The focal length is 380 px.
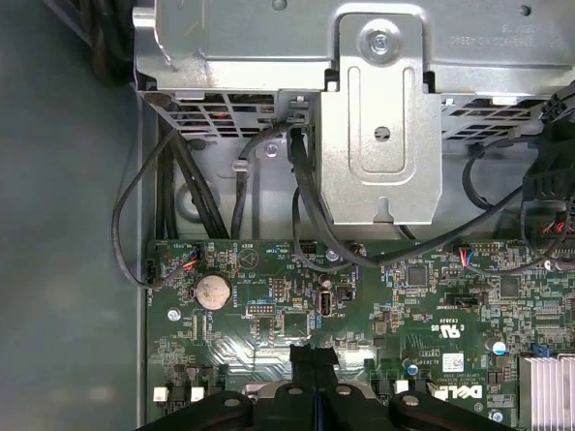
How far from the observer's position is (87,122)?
0.163 m

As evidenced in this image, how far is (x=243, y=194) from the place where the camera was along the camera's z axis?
24.5 centimetres

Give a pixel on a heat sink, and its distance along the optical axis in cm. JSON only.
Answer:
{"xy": [561, 395], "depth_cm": 22.4}

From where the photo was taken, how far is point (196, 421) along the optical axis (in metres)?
0.097

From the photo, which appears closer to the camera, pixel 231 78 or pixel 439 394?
pixel 231 78

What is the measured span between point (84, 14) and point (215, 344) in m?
0.178

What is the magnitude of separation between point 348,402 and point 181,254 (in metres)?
0.151

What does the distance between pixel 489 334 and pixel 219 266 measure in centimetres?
17.1

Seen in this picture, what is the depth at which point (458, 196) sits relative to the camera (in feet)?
0.816

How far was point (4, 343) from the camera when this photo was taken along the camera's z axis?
0.111 meters

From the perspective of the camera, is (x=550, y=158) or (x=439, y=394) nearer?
(x=550, y=158)

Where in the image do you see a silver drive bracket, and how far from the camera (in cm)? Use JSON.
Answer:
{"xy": [378, 125], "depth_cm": 15.1}

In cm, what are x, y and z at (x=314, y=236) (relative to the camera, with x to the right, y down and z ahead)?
(1.7, 1.3, 24.0)

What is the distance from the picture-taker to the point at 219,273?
0.226m

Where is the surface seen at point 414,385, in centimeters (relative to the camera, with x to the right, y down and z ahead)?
(7.5, 10.0, 22.3)

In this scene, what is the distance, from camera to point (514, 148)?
25.2cm

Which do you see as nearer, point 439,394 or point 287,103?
point 287,103

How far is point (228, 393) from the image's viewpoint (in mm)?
114

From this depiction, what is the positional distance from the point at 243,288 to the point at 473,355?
14.8cm
